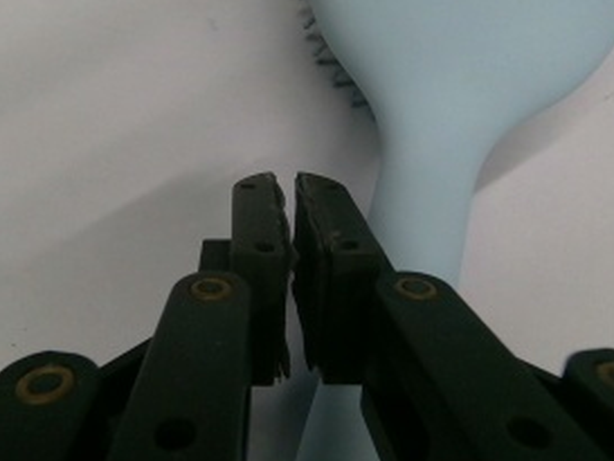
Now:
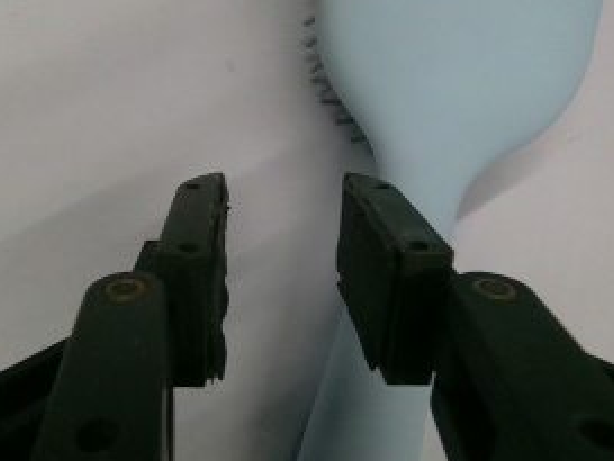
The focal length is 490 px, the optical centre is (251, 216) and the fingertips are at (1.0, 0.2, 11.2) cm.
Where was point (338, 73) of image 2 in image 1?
[337, 38]
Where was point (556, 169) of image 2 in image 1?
[588, 133]
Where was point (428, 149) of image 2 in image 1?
[440, 114]
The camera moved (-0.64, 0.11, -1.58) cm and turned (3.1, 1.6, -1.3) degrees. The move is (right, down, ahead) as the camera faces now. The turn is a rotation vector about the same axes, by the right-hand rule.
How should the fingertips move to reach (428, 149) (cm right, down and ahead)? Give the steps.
Same point in image 1: (440, 114)
Lens distortion: small
With the camera's turn undone = (440, 114) rotated by (-3.1, -1.6, 1.3) degrees = (425, 146)
Shift in x = 425 − 428 = -3 px, too small to triangulate
Depth by eye ≈ 11.8 cm
Right of the camera = (x − centre x) × depth / focal length = (428 − 251) × 11.8 / 490 = 4.3 cm
Down from the camera = (y − centre y) × depth / focal length = (149 − 216) × 11.8 / 490 = -1.6 cm
Offset = (right, down, depth) − fingertips = (4.3, -1.6, 11.8) − (1.0, 0.2, 11.2) = (3.3, -1.8, 0.6) cm
Between the fingers? maybe
